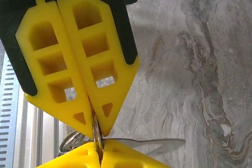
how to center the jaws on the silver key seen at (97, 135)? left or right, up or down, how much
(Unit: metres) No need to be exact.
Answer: 0.00 metres left, 0.01 metres up
